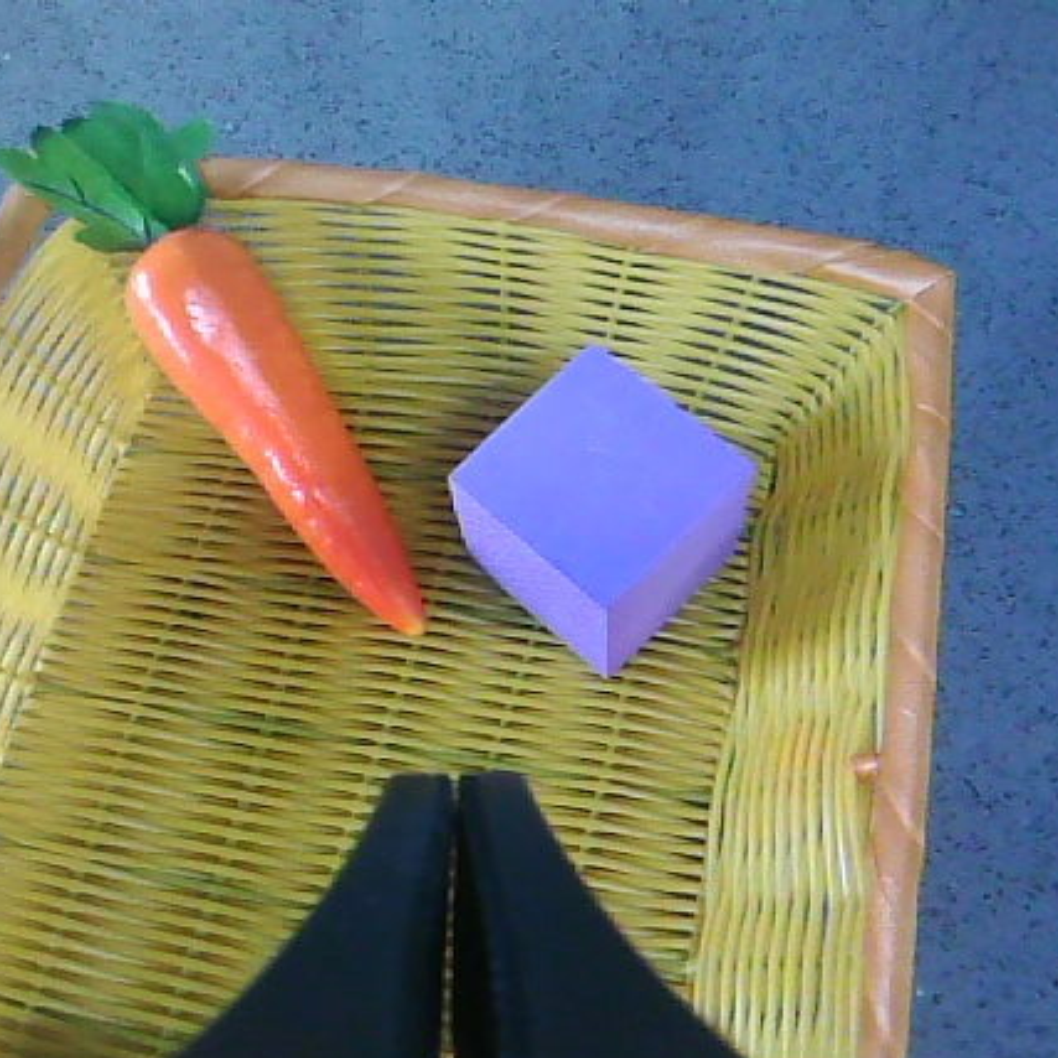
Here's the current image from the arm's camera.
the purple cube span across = 7.7 centimeters
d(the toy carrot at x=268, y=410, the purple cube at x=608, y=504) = 10.9 centimeters
